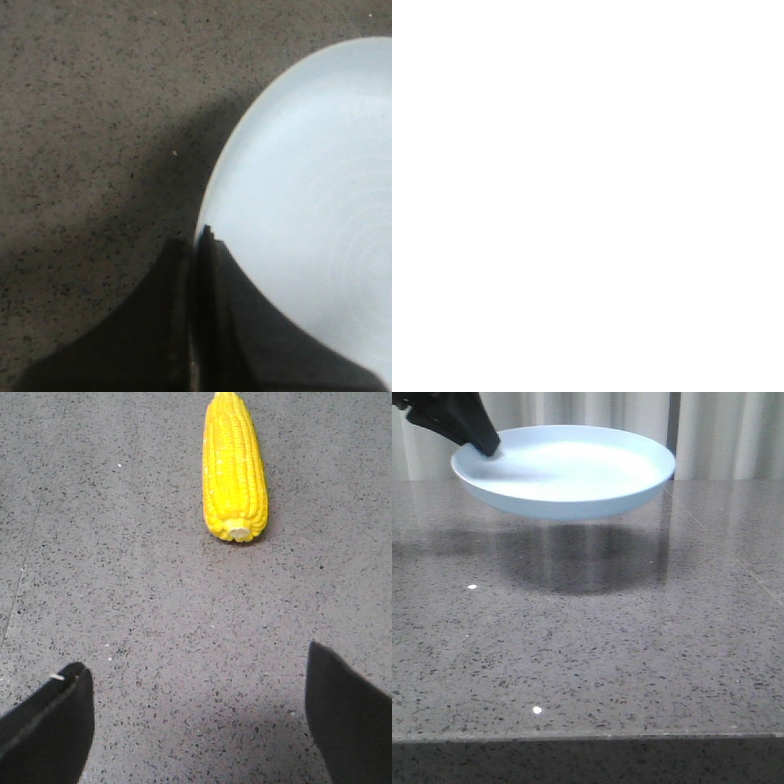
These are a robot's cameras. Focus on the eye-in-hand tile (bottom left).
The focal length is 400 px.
In the gripper's frame of reference, is the corn near column 235, row 470 up or down from the jaws' axis, and how much? No need to be exact. Answer in a sentence.
Move 40 mm up.
How far to go forward till I'm level with the corn near column 235, row 470? No need to be exact. Tell me briefly.
About 230 mm along the axis.
Tell me which way, left or right, the TCP should go for the corn near column 235, row 470. Answer in a sentence.
The answer is right.
